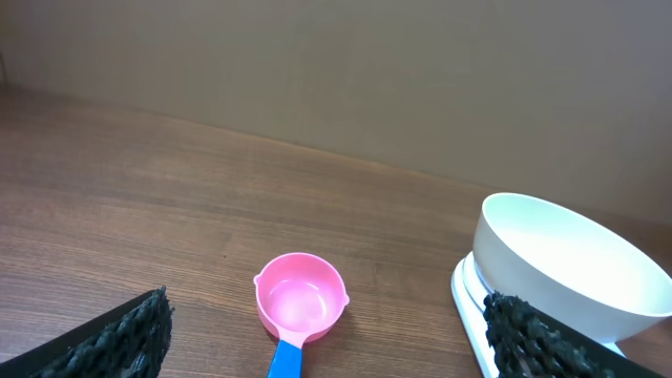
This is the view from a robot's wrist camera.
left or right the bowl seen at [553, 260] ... right
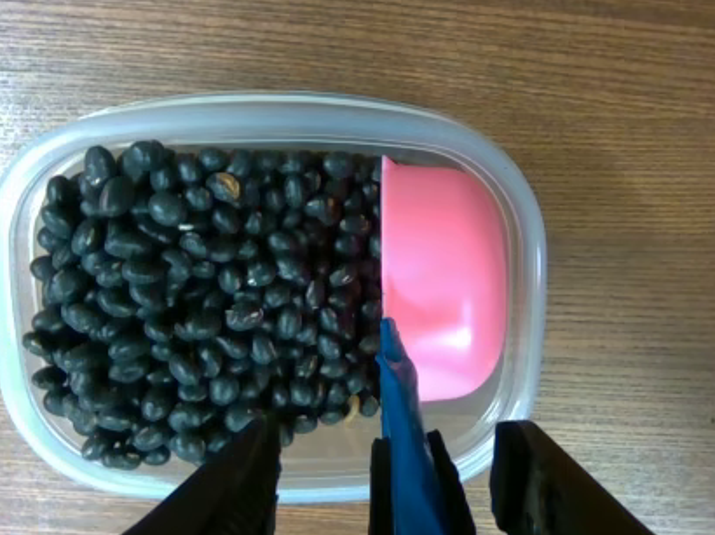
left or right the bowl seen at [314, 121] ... left
